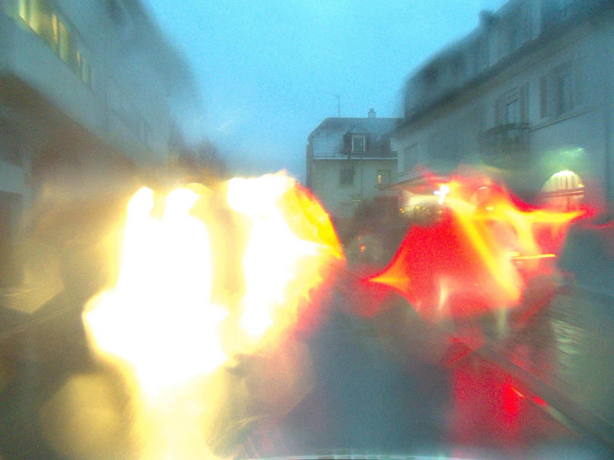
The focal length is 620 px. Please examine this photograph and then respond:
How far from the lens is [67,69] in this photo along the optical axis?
16429 millimetres

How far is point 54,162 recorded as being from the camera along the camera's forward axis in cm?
1953

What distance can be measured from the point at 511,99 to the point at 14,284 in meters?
18.7

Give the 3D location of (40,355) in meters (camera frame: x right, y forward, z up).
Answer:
(-8.10, 19.30, -3.64)

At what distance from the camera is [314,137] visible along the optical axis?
52216 millimetres

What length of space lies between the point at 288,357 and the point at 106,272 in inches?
528

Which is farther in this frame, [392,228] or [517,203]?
[517,203]

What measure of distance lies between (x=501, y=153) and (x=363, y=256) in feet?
30.1

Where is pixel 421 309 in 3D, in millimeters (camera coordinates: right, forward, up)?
(2085, 11253, -1393)

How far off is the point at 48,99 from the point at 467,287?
1055cm

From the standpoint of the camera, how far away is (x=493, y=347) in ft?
25.0

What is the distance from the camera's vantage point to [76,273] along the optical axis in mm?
19850

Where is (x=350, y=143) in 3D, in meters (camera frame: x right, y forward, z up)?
(3.60, 51.49, 6.87)

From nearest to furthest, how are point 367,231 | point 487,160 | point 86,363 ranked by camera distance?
point 367,231 → point 86,363 → point 487,160

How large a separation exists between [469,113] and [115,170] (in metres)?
16.1

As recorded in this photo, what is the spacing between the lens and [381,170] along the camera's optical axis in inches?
2004

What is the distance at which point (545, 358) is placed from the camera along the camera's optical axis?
6.84 m

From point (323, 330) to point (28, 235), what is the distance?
13.2m

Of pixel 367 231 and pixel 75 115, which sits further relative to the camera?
pixel 367 231

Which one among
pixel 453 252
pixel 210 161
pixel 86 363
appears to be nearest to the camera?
pixel 453 252

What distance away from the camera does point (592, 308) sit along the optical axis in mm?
9817

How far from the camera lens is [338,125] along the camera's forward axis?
176 ft
